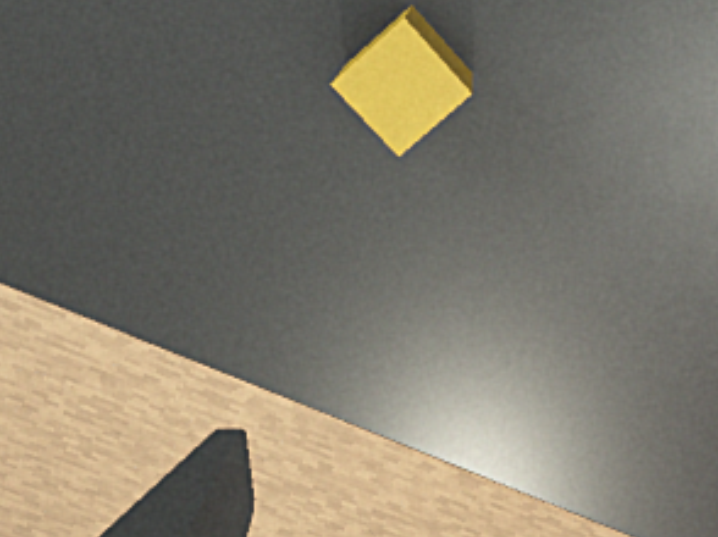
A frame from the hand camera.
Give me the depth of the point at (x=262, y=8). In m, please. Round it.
Looks like 0.41m.
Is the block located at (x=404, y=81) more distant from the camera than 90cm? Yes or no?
No.
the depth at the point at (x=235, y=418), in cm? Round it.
Its depth is about 160cm.
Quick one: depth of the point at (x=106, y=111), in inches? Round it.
I'd say 17in.
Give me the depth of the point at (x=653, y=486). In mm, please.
Somewhere near 483mm.
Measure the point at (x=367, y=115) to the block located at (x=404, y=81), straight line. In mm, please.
The distance is about 21mm.
